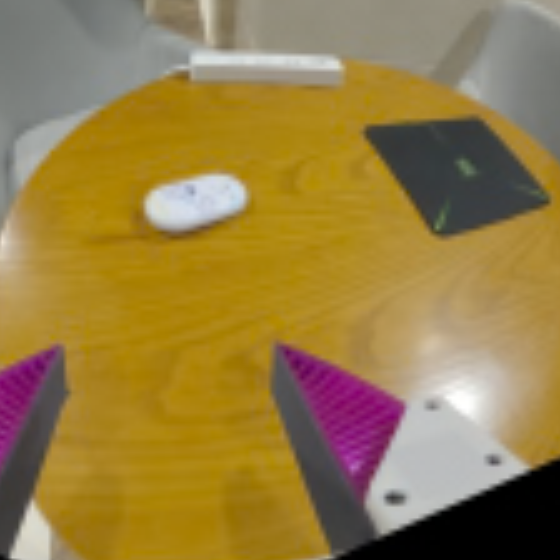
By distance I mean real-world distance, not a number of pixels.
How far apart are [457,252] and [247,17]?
3.263 feet

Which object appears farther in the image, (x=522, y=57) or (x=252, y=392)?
(x=522, y=57)

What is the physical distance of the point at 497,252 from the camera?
1.506ft

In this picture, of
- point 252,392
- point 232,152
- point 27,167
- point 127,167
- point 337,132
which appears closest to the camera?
point 252,392

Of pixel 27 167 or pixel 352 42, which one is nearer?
pixel 27 167

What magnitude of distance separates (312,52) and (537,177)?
0.734 m

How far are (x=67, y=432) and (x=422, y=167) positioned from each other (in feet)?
1.586

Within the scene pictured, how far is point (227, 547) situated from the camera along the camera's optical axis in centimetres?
25.5

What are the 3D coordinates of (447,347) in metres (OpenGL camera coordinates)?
(0.156, -0.067, -0.378)

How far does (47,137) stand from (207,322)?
848 mm

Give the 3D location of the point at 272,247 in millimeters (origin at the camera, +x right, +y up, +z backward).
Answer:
(-7, 31, -418)

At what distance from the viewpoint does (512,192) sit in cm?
52.8

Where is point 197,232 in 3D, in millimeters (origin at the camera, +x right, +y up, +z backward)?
(-79, 45, -416)

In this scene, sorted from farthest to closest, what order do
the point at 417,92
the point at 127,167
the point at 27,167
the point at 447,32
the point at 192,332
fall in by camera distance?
the point at 447,32 → the point at 27,167 → the point at 417,92 → the point at 127,167 → the point at 192,332

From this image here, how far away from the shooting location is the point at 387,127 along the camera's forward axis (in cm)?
57.2

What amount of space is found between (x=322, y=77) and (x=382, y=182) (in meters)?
0.225

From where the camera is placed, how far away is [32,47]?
84.8 centimetres

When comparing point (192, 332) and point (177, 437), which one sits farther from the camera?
point (192, 332)

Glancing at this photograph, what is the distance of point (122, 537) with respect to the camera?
244 millimetres

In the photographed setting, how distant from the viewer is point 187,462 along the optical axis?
0.288 metres

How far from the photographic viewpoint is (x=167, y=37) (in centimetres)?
95.2

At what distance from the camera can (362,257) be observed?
0.427m

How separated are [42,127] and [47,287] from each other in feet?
2.669
